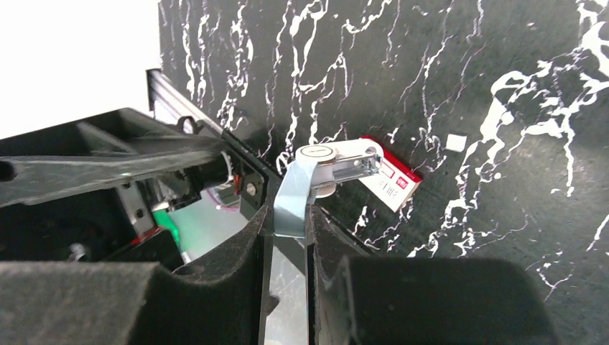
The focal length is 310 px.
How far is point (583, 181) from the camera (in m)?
0.197
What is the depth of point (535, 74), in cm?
19.9
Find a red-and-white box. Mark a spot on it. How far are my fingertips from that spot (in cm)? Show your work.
Where the fingertips would meet: pixel (288, 212), depth ≈ 14.9 cm
Red-and-white box: pixel (394, 183), depth ≈ 28.3 cm
Forward = object depth − fingertip depth = 28.3 − 14.9 = 13.4 cm
Right of the fingertips ≈ 8.9 cm
Down from the fingertips ≈ -1.0 cm
Total distance = √(forward² + right² + down²) = √(13.4² + 8.9² + (-1.0)²) = 16.1 cm
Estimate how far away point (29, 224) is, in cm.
14.4
